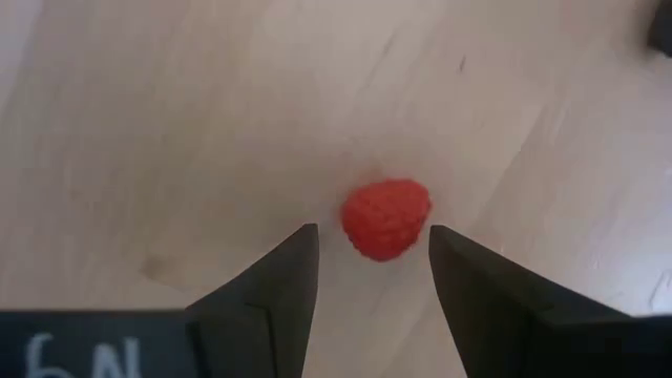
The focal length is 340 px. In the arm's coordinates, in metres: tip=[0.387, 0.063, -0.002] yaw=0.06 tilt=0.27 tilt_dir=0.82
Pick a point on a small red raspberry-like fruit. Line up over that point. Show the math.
Small red raspberry-like fruit: pixel (387, 219)
Spot straight below the gripper: (368, 245)
Error right in the picture ~ 0.004 m
Error up in the picture ~ 0.011 m
Picture right, in the arm's axes = (cos(yaw), sin(yaw)) = (cos(0.06), sin(0.06)) = (0.998, 0.060)
Picture up, in the arm's axes = (-sin(yaw), cos(yaw)) = (-0.060, 0.998)
Move = error right * picture right + error up * picture up = 0.004 * (0.998, 0.060) + 0.011 * (-0.060, 0.998) = (0.003, 0.011) m
Target = tip + move = (0.387, 0.063) + (0.003, 0.011) = (0.390, 0.074) m
Length of the move = sqrt(0.003**2 + 0.011**2) = 0.011 m
Already lined up (within 0.02 m)? 0.011 < 0.02, so yes
